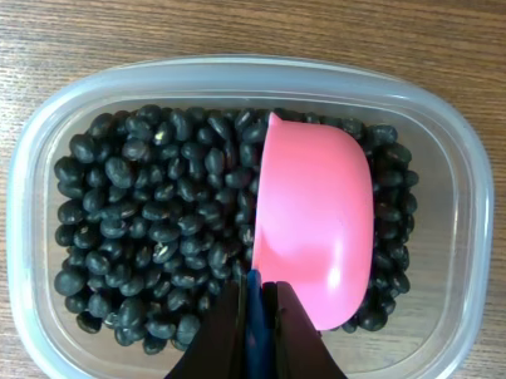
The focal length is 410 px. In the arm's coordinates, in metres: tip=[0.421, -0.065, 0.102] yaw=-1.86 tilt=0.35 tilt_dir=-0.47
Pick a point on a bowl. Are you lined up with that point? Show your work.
Bowl: at (91, 97)
Spot straight below the gripper: (249, 235)
Offset right in the picture ≈ -0.051 m
Offset up in the picture ≈ 0.048 m
Picture right, in the arm's axes = (cos(yaw), sin(yaw)) = (cos(-1.86), sin(-1.86)) = (-0.285, -0.958)
Picture up, in the arm's axes = (-sin(yaw), cos(yaw)) = (0.958, -0.285)
Move = offset right * picture right + offset up * picture up = -0.051 * (-0.285, -0.958) + 0.048 * (0.958, -0.285) = (0.061, 0.035) m
Target = tip + move = (0.421, -0.065) + (0.061, 0.035) = (0.482, -0.030) m
Length of the move = sqrt(0.061^2 + 0.035^2) = 0.070 m
Lined up (within 0.02 m)? 0.070 >= 0.02, so no
